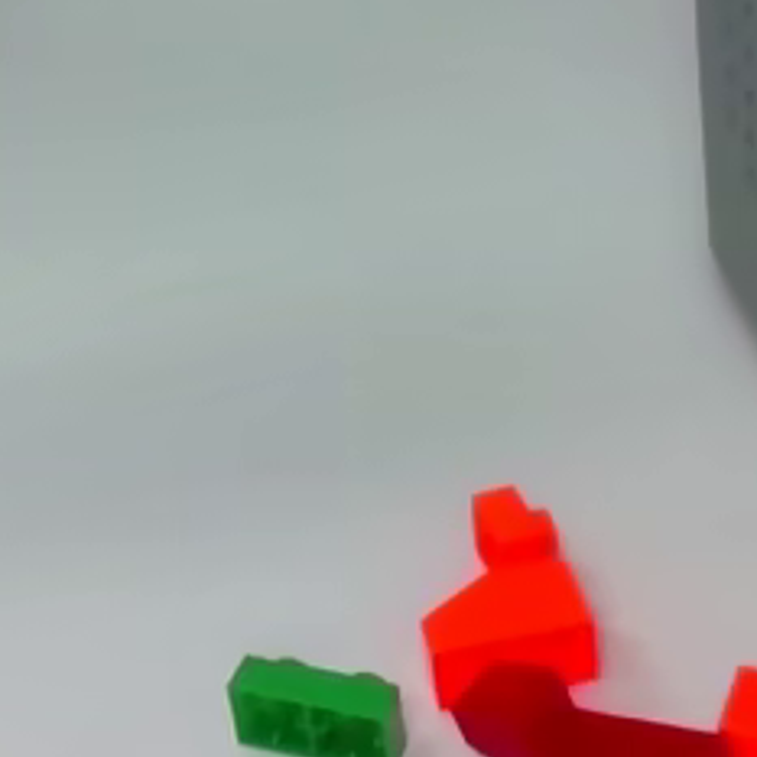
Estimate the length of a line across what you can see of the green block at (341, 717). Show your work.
Real size ~ 3.4 cm
Edge pixels: (227, 693), (405, 731)
Size in the image = sqrt((405 - 227)**2 + (731 - 693)**2) = 182 px
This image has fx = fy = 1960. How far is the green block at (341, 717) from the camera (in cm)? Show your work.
Depth = focal length * real size / size in the image = 1960 * 3.4 / 182 = 36.6 cm
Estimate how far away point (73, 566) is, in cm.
43.1
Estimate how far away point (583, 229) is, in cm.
50.2
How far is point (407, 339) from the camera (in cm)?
47.7
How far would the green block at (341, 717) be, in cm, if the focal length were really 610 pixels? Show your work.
Depth = focal length * real size / size in the image = 610 * 3.4 / 182 = 11.4 cm
